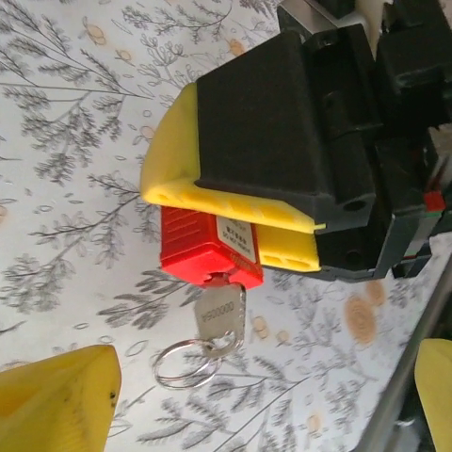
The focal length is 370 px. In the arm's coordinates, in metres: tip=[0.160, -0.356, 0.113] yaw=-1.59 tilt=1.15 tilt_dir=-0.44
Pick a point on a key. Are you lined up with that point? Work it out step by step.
Key: at (218, 310)
Going straight down, the gripper lands at: (115, 393)
Gap right in the image ≈ 0.002 m
Gap up in the image ≈ 0.020 m
Image right, in the arm's axes = (cos(yaw), sin(yaw)) = (cos(-1.59), sin(-1.59)) = (-0.019, -1.000)
Image up, in the arm's axes = (-sin(yaw), cos(yaw)) = (1.000, -0.019)
Move = gap right * image right + gap up * image up = 0.002 * (-0.019, -1.000) + 0.020 * (1.000, -0.019) = (0.020, -0.002) m
Goal = tip + move = (0.160, -0.356) + (0.020, -0.002) = (0.180, -0.358) m
Length of the move = sqrt(0.020^2 + (-0.002)^2) = 0.02010 m
Lined up (within 0.02 m)? 0.02010 >= 0.02, so no
